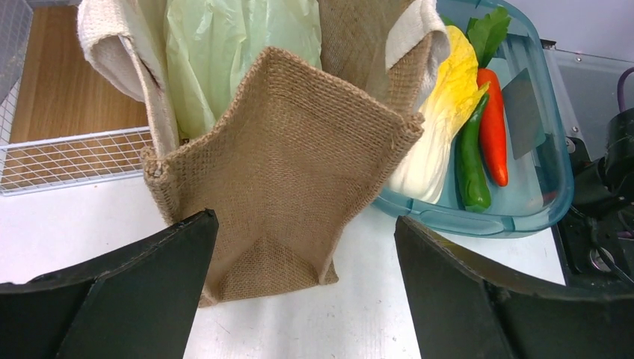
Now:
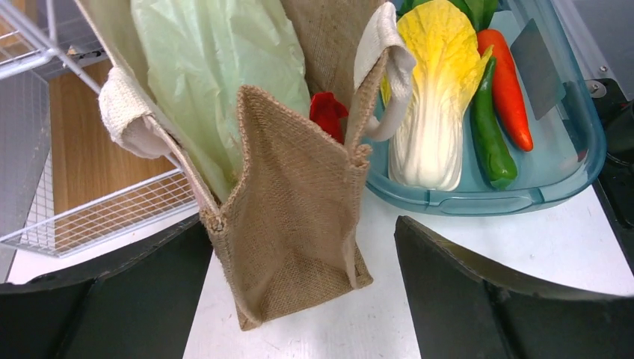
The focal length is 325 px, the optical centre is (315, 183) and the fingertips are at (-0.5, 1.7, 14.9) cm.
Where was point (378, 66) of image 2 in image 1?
[419, 49]
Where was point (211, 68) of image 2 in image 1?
[243, 13]
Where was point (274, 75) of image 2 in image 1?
[297, 43]
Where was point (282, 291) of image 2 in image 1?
[245, 274]
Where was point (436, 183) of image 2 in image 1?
[418, 195]
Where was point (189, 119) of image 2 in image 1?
[203, 62]
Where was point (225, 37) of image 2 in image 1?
out of view
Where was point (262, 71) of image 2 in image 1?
[288, 33]
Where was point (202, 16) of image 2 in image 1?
out of view
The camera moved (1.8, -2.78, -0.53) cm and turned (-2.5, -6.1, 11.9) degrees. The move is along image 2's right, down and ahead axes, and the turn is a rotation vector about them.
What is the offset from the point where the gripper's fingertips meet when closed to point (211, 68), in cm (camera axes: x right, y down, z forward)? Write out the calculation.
In image 1: (243, 13)
Lens distortion: small
Without the rotation = (243, 13) rotated by (2.5, 6.1, -11.9) degrees = (242, 14)
Shift in y = 14 − 68 = -54 px
Pixels from centre = 14 − 183 = -169 px
Depth = (focal length × move down − pixels from centre × move ahead) / shift = (325 × (-2.78) − (-169) × (-0.53)) / (-54) = (-903.5 − 89.57) / (-54) = -993.07 / (-54) = 18.4 cm
Right of the camera = (x − centre x) × depth / focal length = (211 − 315) × 18.4 / 325 = -5.9 cm
Down from the camera = (y − centre y) × depth / focal length = (68 − 183) × 18.4 / 325 = -6.5 cm
Offset = (right, down, depth) − fingertips = (-5.9, -6.5, 18.4) − (-0.5, 1.7, 14.9) = (-5.4, -8.2, 3.5) cm
Would the fingertips close on that exact spot? no
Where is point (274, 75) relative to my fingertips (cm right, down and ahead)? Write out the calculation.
In image 1: (297, 43)
Lens distortion: small
Without the rotation = (297, 43) rotated by (2.5, 6.1, -11.9) degrees = (301, 30)
Shift in y = 30 − 75 = -45 px
Pixels from centre = 30 − 183 = -153 px
Depth = (focal length × move down − pixels from centre × move ahead) / shift = (325 × (-2.78) − (-153) × (-0.53)) / (-45) = (-903.5 − 81.09) / (-45) = -984.59 / (-45) = 21.9 cm
Right of the camera = (x − centre x) × depth / focal length = (274 − 315) × 21.9 / 325 = -2.8 cm
Down from the camera = (y − centre y) × depth / focal length = (75 − 183) × 21.9 / 325 = -7.3 cm
Offset = (right, down, depth) − fingertips = (-2.8, -7.3, 21.9) − (-0.5, 1.7, 14.9) = (-2.3, -9.0, 7.0) cm
Would the fingertips close on that exact spot? no
